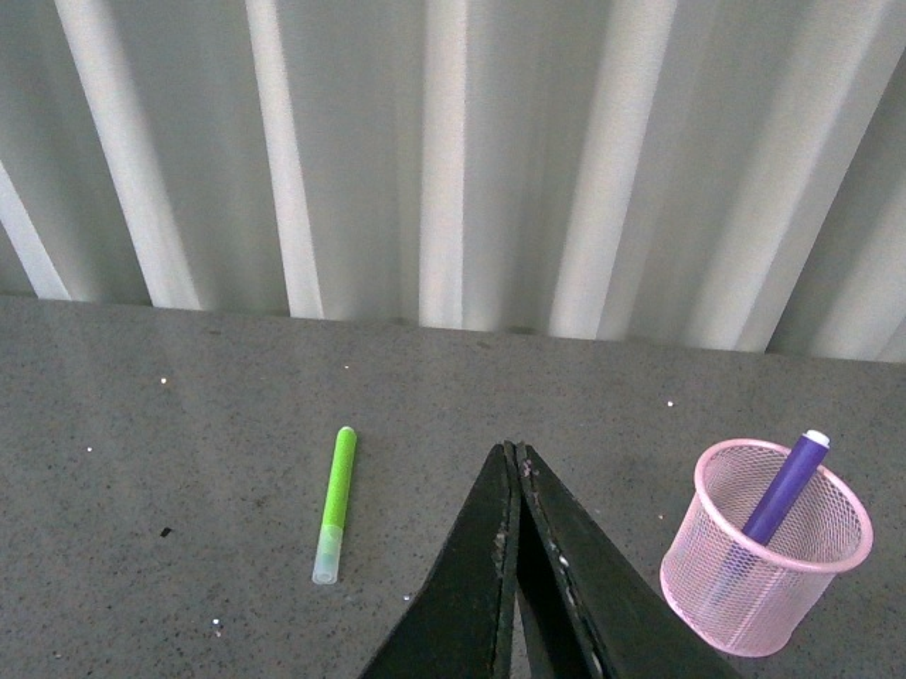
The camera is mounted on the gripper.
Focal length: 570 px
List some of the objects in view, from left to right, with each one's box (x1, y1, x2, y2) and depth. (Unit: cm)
1. green marker: [313, 426, 357, 584], 36.4 cm
2. pink mesh cup: [660, 439, 873, 656], 30.4 cm
3. purple marker: [742, 430, 830, 545], 31.8 cm

